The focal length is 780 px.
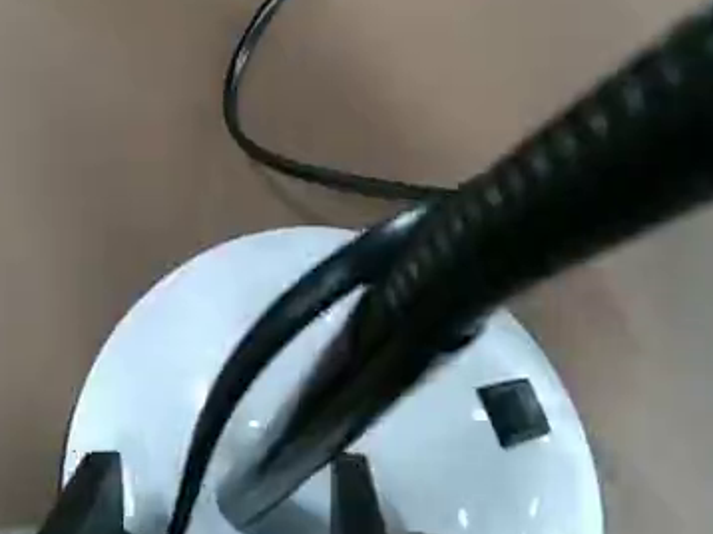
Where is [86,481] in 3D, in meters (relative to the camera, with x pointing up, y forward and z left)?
(-0.038, 0.132, 0.047)

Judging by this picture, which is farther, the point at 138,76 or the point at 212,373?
the point at 138,76

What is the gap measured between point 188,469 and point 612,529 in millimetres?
135

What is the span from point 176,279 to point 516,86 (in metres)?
0.156

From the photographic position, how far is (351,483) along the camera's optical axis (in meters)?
0.137

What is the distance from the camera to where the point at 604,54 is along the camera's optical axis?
0.314 metres

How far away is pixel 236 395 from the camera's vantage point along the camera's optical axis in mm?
114

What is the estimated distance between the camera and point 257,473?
0.139m

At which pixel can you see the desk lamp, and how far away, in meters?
(347, 429), 0.102 meters

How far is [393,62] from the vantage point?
10.89 inches

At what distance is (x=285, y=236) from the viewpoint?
0.218 meters

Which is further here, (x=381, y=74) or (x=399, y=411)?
(x=381, y=74)

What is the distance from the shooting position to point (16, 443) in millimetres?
182

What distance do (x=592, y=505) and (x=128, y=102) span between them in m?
0.175

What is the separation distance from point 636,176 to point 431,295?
2.2cm

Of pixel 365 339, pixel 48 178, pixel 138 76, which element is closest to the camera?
pixel 365 339

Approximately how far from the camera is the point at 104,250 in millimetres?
211

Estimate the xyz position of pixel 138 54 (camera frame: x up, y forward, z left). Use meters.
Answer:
(0.069, 0.242, 0.071)
